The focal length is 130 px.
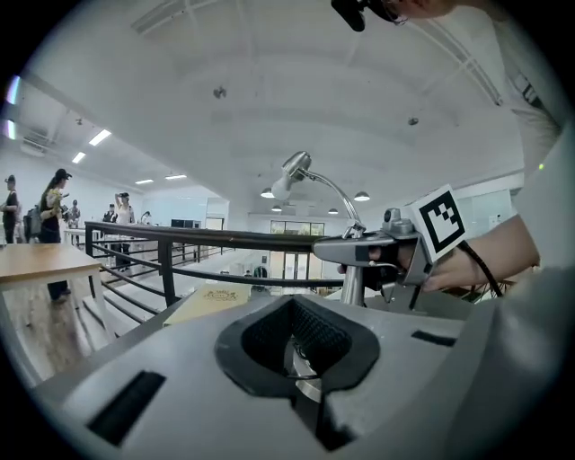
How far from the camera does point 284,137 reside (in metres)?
3.400

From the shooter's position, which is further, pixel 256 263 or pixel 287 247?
pixel 256 263

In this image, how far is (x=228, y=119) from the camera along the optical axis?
265.9cm

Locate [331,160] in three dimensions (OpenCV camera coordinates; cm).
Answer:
(147.2, -235.8, 425.1)

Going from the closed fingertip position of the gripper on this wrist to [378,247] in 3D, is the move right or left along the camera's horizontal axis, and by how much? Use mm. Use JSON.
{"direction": "right", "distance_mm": 98}

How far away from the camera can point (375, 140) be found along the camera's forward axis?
9.749 ft

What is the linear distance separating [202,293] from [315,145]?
4384 millimetres

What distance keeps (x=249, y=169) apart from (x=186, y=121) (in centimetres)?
326.2

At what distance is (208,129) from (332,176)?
4636 millimetres

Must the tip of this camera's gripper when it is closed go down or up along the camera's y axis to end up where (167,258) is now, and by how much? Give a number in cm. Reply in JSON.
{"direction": "down", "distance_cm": 11.6}

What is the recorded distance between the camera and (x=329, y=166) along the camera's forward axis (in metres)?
4.639

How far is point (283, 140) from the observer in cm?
352.1

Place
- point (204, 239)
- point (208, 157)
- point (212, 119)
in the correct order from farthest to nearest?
point (208, 157), point (212, 119), point (204, 239)

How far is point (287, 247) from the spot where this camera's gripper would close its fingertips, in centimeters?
52.2

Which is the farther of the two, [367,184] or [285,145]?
[367,184]

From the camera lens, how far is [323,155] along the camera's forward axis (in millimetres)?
4085

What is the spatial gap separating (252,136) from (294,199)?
3.918m

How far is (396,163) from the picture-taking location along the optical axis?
11.946ft

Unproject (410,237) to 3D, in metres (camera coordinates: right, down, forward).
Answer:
(0.134, 0.010, 0.119)

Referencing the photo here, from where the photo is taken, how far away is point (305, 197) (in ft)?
22.377

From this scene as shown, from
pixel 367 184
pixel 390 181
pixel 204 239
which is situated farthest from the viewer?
pixel 367 184

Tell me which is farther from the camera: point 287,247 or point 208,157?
point 208,157

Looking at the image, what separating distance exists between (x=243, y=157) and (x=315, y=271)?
7405mm

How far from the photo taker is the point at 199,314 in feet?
0.765

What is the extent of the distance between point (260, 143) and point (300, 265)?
703.3 centimetres

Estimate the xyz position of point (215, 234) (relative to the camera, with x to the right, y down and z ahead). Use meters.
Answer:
(-0.361, 0.025, 0.626)

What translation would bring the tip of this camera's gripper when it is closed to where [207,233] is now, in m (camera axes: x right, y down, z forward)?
(-0.416, -0.032, 0.515)
